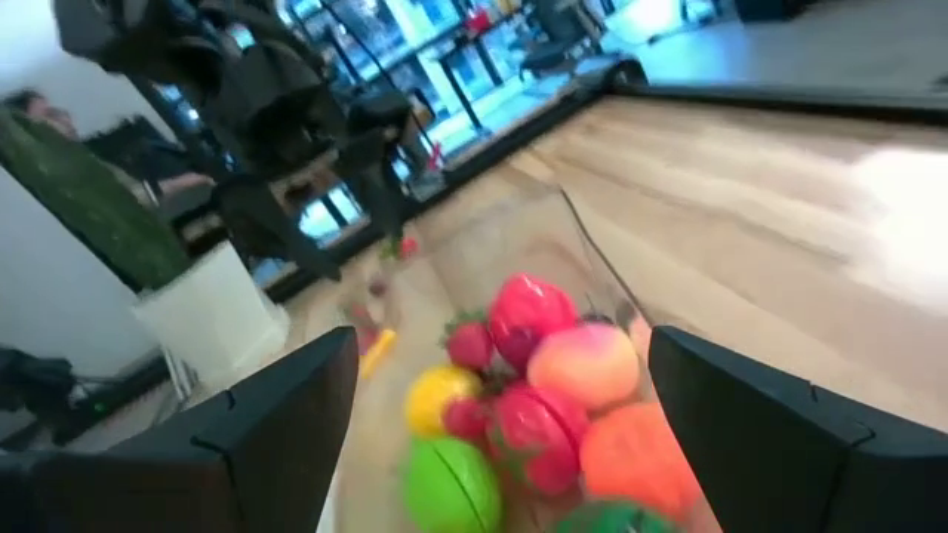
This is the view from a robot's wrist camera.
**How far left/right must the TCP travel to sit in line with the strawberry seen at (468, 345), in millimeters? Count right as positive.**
-13

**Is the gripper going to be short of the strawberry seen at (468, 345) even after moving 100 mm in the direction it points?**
yes

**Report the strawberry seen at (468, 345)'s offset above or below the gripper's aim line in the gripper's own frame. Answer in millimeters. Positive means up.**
-104

